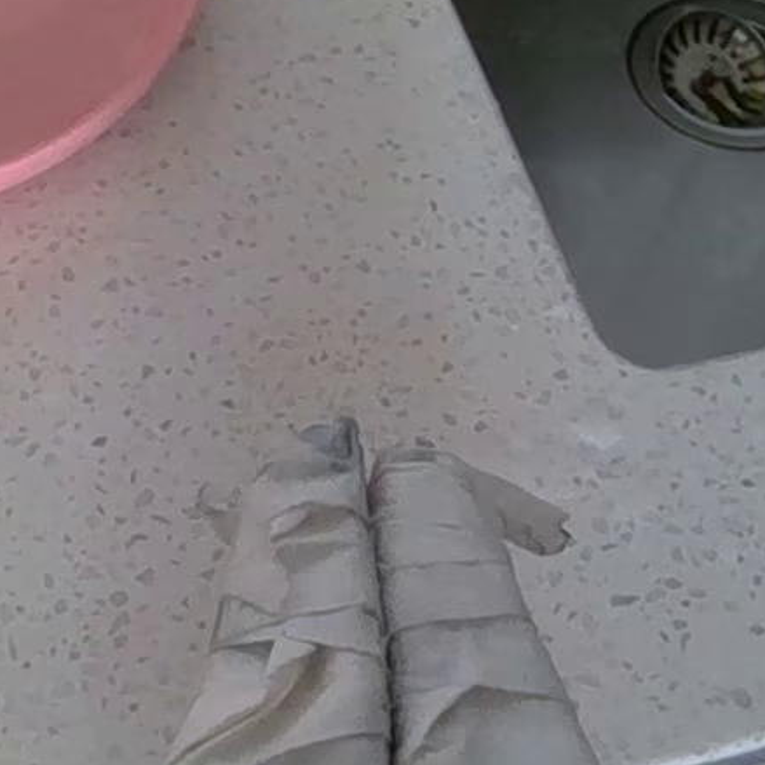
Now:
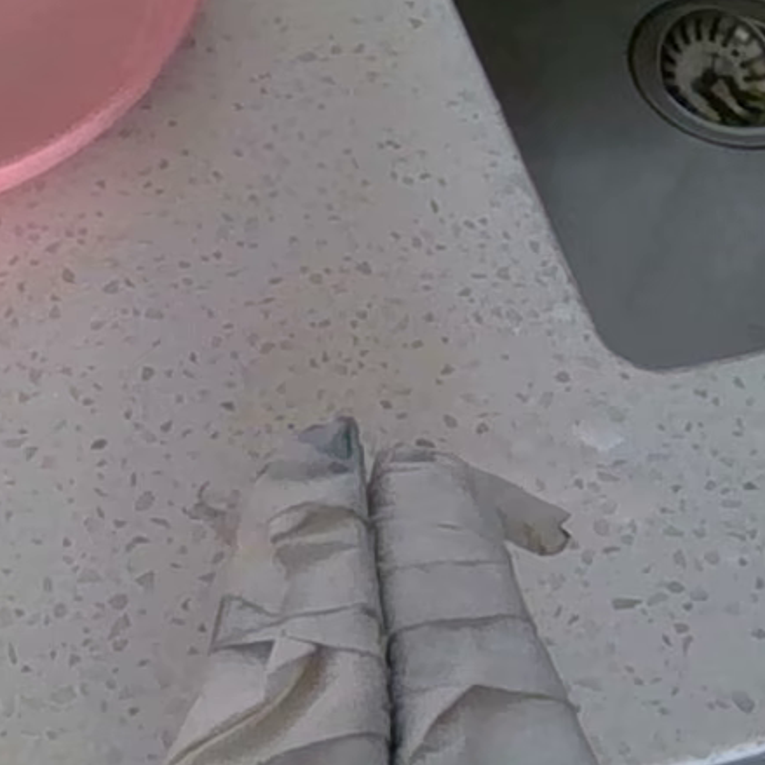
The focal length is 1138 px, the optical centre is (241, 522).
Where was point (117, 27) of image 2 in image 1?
[117, 27]
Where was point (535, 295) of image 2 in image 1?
[534, 293]
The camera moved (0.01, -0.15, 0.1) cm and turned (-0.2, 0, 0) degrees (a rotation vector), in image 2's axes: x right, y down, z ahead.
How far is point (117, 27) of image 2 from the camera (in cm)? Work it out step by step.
Match in image 1: (117, 27)
Lens distortion: small
Corrected for the turn = (117, 27) rotated by (0.2, 0, 0) degrees = (117, 22)
Disparity in y = 22 - 27 = -5 px, too small to triangulate
Depth by eye: about 33.1 cm
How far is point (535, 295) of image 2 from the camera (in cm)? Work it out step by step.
Match in image 1: (534, 293)
Lens distortion: small
Corrected for the turn = (534, 293) rotated by (0.2, 0, 0) degrees = (534, 289)
Disparity in y = 289 - 295 = -6 px, too small to triangulate
Depth by eye: about 31.7 cm
